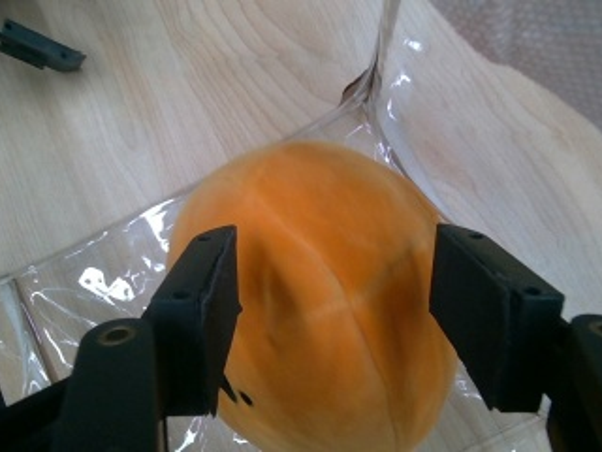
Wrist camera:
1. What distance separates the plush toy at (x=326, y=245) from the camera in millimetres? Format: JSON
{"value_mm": 98}
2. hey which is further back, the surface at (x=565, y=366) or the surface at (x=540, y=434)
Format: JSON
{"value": "surface at (x=540, y=434)"}
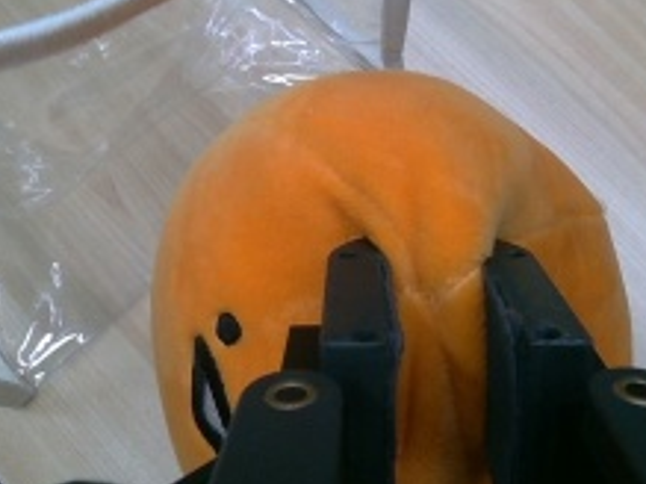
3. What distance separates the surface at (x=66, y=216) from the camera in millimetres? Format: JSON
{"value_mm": 326}
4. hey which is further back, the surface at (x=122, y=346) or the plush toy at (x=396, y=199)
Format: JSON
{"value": "surface at (x=122, y=346)"}
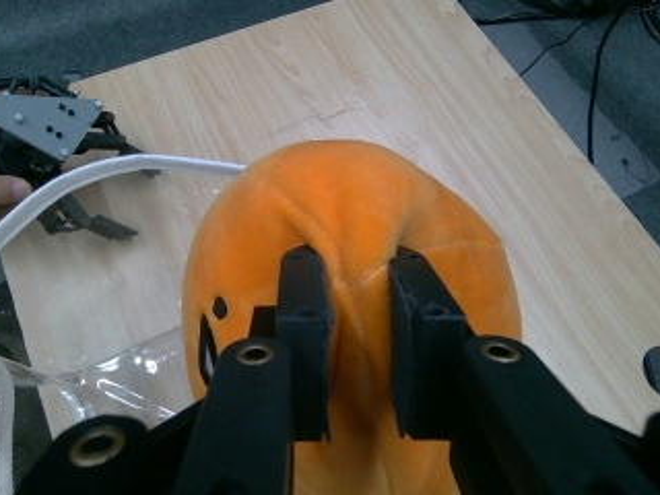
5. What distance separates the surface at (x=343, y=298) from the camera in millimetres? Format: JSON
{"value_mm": 93}
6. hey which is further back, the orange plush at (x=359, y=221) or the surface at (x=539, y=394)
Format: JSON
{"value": "orange plush at (x=359, y=221)"}
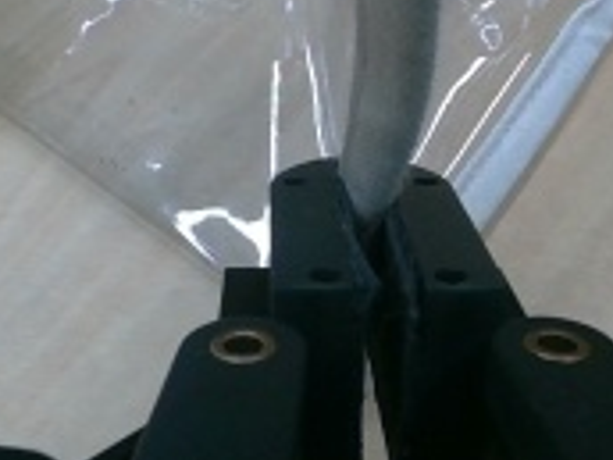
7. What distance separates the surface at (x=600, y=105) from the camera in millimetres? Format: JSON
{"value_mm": 158}
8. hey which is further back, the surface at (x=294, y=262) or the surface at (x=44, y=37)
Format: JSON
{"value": "surface at (x=44, y=37)"}
